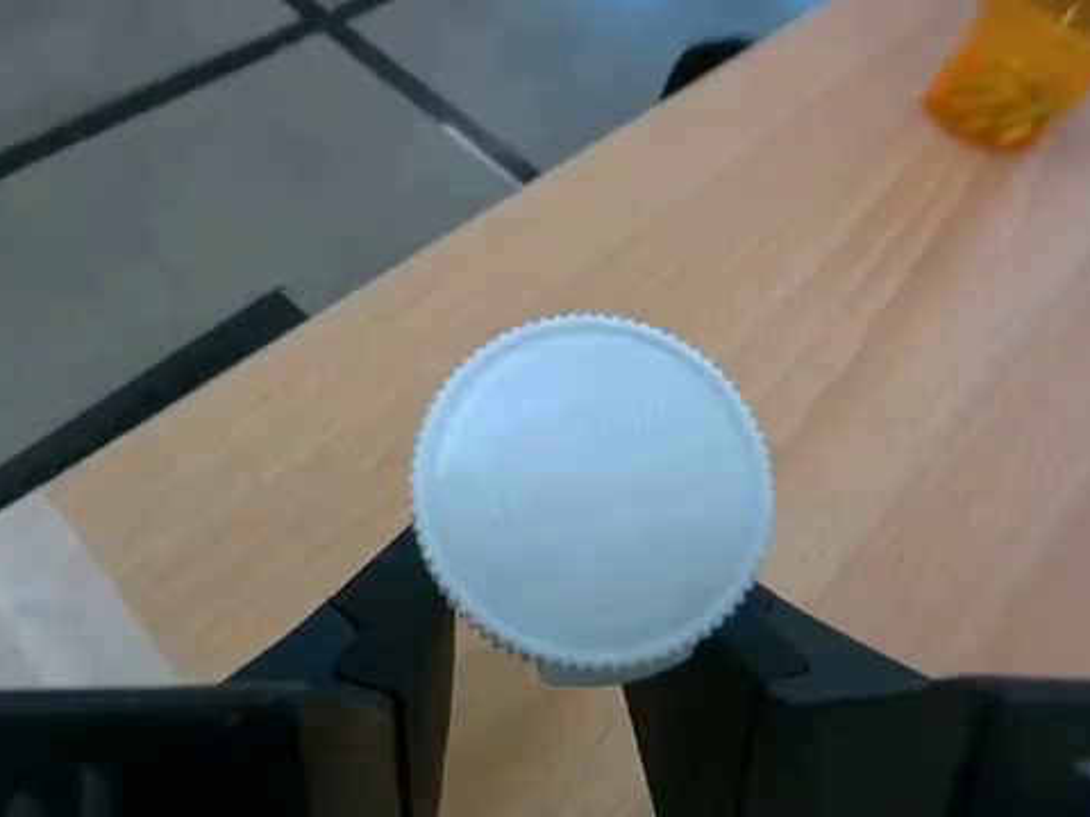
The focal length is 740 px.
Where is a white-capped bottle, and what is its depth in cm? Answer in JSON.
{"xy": [589, 493], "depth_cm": 6.4}
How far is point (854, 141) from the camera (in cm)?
22.4
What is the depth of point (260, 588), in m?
0.139
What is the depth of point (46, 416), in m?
1.183
